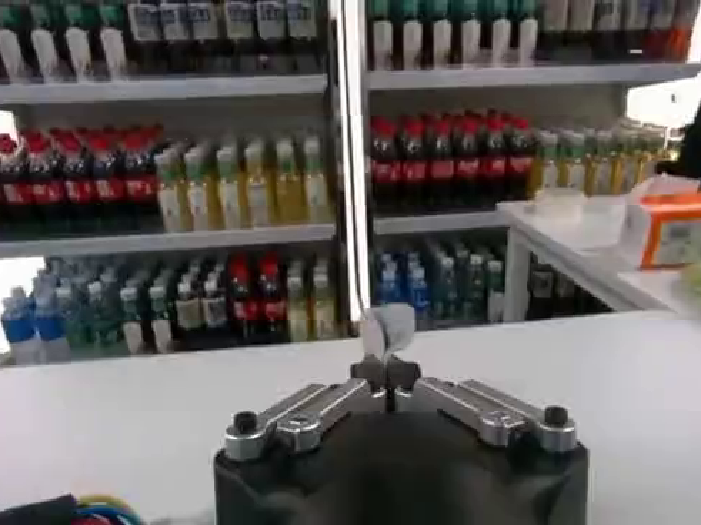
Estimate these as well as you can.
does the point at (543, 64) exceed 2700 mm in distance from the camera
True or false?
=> False.
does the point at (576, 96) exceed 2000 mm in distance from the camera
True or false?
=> False.
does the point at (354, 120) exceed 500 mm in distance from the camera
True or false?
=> True.
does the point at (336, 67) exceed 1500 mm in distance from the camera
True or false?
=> False.
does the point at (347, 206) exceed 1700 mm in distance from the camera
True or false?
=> False.
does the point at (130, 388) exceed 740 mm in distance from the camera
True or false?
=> False.
